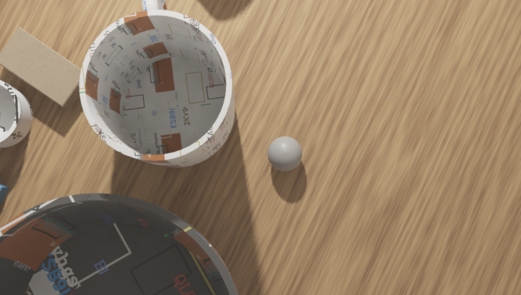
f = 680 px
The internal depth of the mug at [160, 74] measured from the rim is 105 millimeters.
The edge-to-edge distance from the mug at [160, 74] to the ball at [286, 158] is 31 millimeters.
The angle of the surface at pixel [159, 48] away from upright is 2°.
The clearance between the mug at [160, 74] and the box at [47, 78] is 25 millimeters.
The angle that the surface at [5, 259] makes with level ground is 79°.
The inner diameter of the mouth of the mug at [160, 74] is 84 millimeters.
